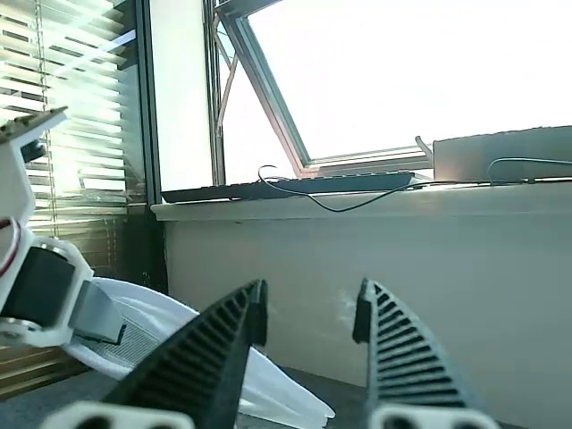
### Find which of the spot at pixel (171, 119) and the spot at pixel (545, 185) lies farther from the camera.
spot at pixel (171, 119)

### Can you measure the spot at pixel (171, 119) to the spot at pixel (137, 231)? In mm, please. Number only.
239

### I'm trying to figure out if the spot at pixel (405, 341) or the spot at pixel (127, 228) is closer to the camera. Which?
spot at pixel (405, 341)

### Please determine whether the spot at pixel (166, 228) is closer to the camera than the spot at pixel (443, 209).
No

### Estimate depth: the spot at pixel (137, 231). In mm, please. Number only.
785

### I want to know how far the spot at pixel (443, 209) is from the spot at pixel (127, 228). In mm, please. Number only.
585

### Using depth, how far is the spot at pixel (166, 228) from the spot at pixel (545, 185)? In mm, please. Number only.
648

